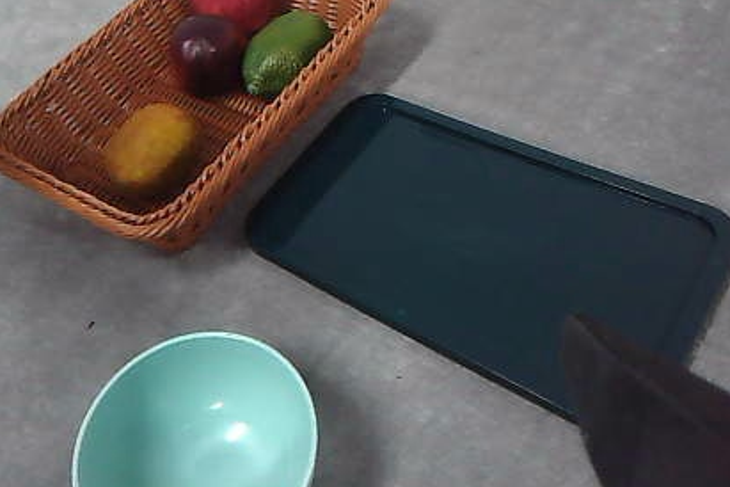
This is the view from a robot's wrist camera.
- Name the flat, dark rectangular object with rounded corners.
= It is a tray.
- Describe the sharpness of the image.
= The image is a little soft and grainy, but the main objects are still clear.
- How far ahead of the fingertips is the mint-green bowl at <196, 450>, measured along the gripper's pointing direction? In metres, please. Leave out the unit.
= 0.241
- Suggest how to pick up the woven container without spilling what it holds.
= Grip the rim and keep it level.
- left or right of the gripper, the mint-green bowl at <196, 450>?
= left
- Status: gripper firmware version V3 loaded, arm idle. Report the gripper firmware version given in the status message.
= The gripper firmware version is V3.
